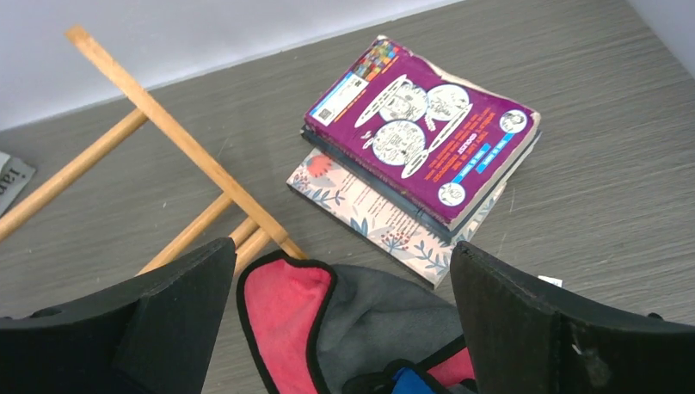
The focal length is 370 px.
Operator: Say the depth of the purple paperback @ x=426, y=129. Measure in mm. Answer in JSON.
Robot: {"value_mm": 362}
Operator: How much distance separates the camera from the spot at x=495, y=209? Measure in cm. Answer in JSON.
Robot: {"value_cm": 38.4}
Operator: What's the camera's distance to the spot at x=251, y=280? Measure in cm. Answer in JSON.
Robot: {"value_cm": 39.2}
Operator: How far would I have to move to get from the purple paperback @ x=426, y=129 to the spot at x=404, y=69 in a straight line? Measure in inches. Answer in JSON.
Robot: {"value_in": 3.2}
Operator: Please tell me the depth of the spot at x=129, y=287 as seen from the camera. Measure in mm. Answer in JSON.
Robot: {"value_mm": 93}
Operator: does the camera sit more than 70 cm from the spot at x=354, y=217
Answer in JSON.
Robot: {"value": false}
